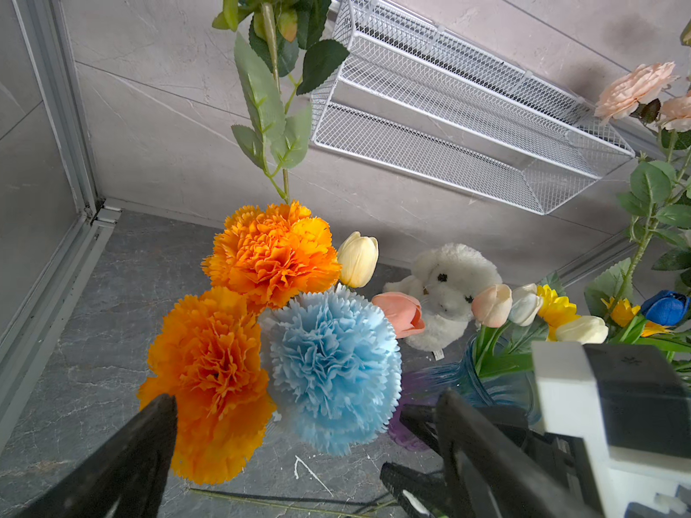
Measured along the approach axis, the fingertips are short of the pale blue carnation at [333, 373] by 3.0 cm.
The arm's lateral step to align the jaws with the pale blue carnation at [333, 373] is 1.2 cm right.
